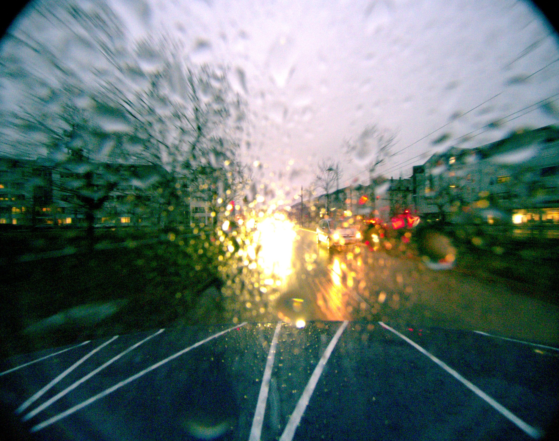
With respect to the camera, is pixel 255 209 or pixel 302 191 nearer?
pixel 255 209

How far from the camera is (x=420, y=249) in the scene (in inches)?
360

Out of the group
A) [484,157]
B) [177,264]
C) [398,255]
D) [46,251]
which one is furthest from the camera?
[484,157]

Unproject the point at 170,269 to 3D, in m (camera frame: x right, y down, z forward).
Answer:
(-3.62, 1.54, 6.43)

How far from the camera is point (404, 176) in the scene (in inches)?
926

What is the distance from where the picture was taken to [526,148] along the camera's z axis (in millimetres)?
34460

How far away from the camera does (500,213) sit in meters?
40.7

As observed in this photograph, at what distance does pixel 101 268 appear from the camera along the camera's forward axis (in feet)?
21.4

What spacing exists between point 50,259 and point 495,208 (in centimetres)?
6066

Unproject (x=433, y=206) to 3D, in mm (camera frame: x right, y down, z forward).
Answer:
(38997, -4165, 49952)

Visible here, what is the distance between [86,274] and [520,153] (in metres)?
58.6

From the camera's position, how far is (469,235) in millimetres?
15867

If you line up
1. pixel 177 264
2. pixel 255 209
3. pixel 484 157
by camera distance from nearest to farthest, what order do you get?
1. pixel 177 264
2. pixel 255 209
3. pixel 484 157

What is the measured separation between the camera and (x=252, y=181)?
2048 cm

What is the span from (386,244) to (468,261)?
4.06 meters

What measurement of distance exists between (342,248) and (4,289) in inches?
457

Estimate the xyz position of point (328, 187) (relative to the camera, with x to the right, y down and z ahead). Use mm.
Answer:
(5164, -3769, 21055)

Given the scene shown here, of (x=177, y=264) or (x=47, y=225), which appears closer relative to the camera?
(x=177, y=264)

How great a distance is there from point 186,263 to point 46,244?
1477 centimetres

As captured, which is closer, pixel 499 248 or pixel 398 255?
pixel 398 255

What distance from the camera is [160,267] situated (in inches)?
259

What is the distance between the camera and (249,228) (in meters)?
24.3

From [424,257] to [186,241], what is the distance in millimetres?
14466
